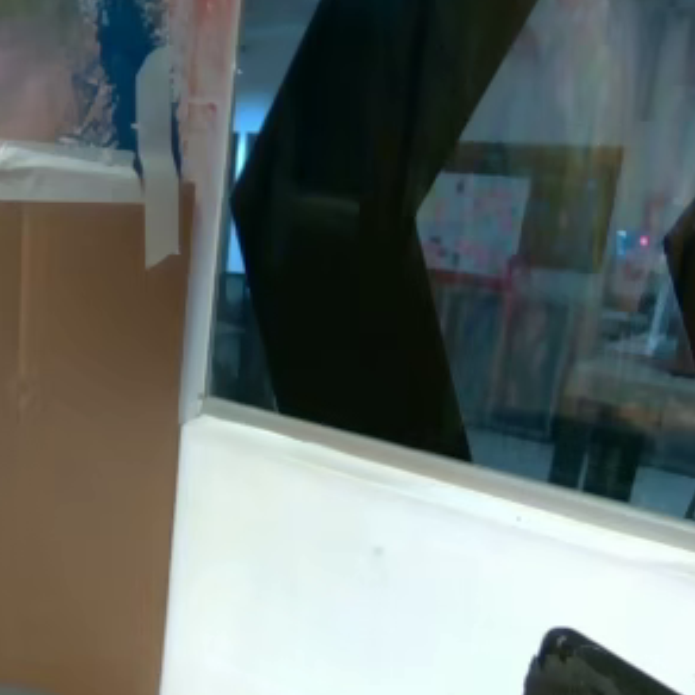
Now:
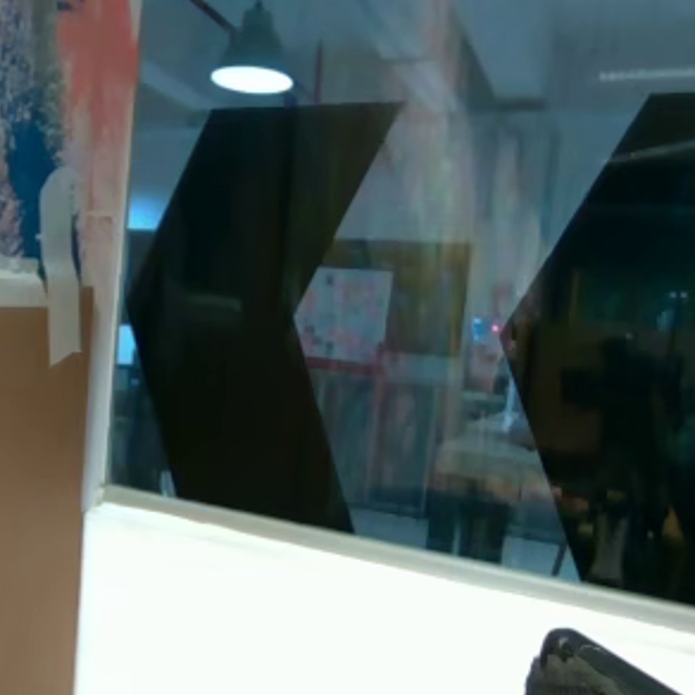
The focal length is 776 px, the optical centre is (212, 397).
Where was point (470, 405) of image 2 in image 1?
[609, 325]
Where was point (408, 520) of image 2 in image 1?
[532, 444]
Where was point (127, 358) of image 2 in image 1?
[236, 263]
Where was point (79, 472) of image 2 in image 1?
[177, 382]
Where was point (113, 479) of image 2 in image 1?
[213, 391]
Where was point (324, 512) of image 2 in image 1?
[439, 437]
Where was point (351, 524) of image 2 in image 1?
[467, 451]
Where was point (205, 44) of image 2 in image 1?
out of view
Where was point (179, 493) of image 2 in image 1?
[282, 409]
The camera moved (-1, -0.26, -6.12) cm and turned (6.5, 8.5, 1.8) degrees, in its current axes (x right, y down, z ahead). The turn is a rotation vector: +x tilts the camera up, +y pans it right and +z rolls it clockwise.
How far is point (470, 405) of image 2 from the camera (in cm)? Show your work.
In image 1: (609, 325)
Lens distortion: small
With the camera's turn undone = (609, 325) rotated by (-6.5, -8.5, -1.8) degrees = (471, 405)
Parallax in x = 471 - 470 = 1 px, too small to triangulate
Depth by eye ≈ 71.5 cm
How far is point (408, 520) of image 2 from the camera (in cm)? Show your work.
In image 1: (532, 444)
Lens distortion: small
With the camera's turn undone = (532, 444) rotated by (-6.5, -8.5, -1.8) degrees = (410, 521)
Parallax in x = 410 - 408 = 2 px, too small to triangulate
Depth by eye ≈ 75.0 cm
